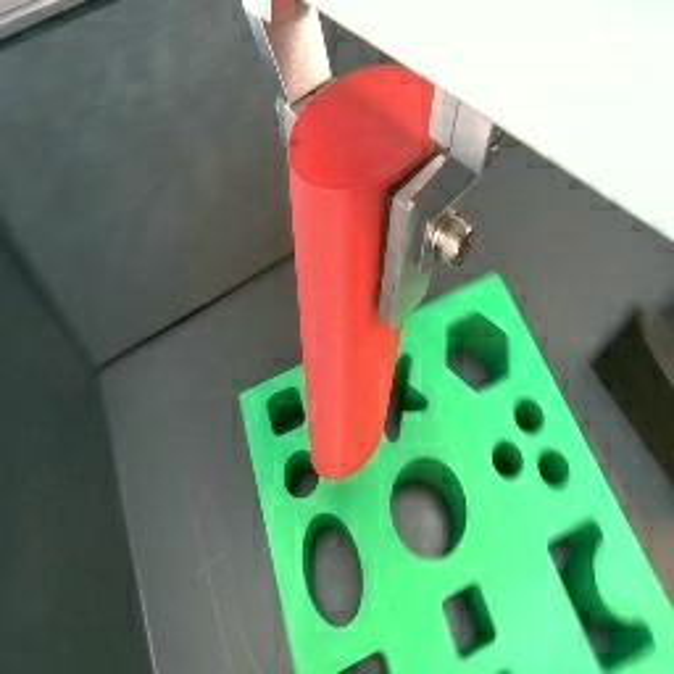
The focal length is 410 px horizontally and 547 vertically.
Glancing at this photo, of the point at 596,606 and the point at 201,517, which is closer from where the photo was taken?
the point at 596,606

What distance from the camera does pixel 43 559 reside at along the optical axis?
268 millimetres

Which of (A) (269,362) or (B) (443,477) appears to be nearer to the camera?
(B) (443,477)

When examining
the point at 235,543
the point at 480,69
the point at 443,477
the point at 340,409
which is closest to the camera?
the point at 480,69

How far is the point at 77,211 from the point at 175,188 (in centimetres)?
8.5

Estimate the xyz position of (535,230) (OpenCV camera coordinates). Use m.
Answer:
(0.214, -0.085, 0.424)

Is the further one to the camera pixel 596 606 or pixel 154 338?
pixel 154 338

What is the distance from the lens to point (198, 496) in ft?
1.149

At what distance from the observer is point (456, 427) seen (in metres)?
0.304

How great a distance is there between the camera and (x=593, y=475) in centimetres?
28.5

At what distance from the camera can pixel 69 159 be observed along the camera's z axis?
353 mm

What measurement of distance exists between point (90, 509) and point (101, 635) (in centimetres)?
7.2

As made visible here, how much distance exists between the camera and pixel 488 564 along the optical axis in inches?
10.61

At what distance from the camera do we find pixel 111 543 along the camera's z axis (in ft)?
1.068

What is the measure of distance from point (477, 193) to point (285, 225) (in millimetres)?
210

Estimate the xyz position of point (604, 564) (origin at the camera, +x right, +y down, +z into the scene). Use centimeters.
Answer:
(17.8, 10.9, 26.4)

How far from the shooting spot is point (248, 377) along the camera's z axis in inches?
15.22

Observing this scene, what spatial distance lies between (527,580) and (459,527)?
0.168 ft

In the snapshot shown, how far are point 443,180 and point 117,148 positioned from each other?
0.343 meters

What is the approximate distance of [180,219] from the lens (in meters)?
0.391

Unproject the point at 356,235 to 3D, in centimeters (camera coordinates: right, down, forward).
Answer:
(0.9, -2.5, 13.3)

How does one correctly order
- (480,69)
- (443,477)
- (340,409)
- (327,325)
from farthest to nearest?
(443,477) → (340,409) → (327,325) → (480,69)

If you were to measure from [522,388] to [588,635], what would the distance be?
135mm
